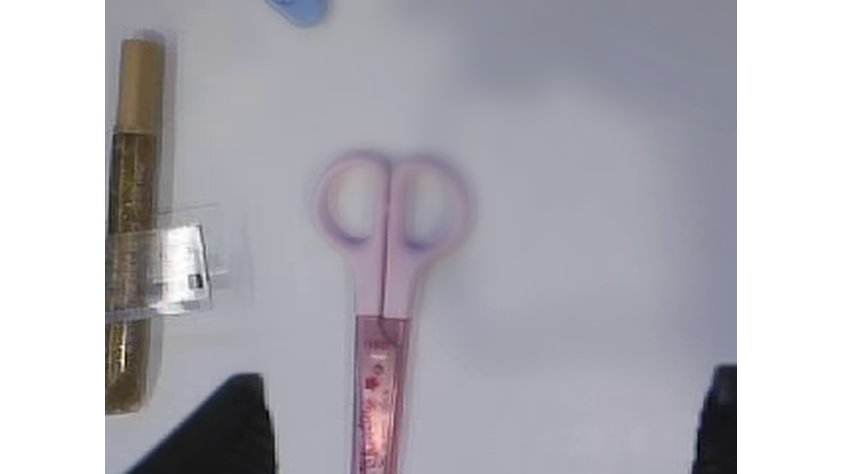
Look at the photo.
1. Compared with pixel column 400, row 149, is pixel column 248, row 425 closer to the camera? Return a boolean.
True
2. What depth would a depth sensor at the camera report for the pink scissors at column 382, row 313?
Roughly 33.2 centimetres from the viewpoint.
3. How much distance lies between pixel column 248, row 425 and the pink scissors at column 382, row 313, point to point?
Estimated: 22.6 centimetres.
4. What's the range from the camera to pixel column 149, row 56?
It's roughly 34.1 centimetres from the lens.
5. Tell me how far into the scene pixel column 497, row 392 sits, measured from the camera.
33.0 centimetres or so.
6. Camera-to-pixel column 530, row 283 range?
The depth is 32.4 centimetres.
